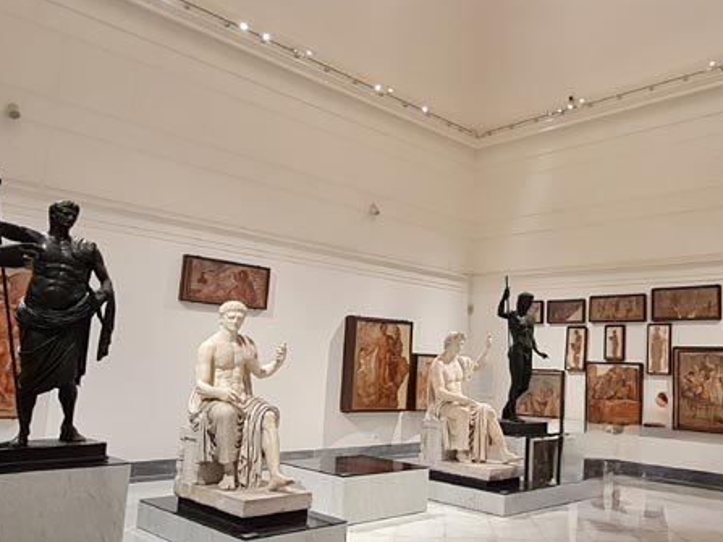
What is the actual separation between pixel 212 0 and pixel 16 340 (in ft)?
19.6

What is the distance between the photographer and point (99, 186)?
10674mm

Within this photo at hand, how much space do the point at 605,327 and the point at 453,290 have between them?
3.76 meters

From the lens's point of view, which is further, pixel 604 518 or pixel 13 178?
pixel 13 178

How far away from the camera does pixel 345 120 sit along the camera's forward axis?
13.6 m

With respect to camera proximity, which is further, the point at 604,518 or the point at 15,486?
the point at 604,518

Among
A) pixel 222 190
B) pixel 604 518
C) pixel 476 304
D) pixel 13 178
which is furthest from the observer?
pixel 476 304

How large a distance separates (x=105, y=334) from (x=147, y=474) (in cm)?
452

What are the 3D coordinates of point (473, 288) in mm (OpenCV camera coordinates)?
(2596, 404, 15247)

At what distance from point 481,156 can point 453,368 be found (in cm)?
738

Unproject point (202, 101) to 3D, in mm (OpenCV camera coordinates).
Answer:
(-2437, -2743, 11829)

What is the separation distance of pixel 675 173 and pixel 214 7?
27.3 ft

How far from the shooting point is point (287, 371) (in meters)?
12.1

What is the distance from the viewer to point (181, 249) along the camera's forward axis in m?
11.3

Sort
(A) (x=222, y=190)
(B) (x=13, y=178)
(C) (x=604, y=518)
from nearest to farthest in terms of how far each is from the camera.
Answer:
1. (C) (x=604, y=518)
2. (B) (x=13, y=178)
3. (A) (x=222, y=190)

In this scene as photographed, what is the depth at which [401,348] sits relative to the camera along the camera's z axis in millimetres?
13532

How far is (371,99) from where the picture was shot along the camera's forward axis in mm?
13710

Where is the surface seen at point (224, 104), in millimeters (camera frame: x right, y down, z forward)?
(-2151, -2754, 12037)

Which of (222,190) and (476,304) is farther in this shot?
(476,304)

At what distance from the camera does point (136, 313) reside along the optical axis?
1072 cm

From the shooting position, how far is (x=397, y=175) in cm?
1428

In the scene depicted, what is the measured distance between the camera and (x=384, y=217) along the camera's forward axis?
13.9m

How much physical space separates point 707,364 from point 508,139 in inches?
263
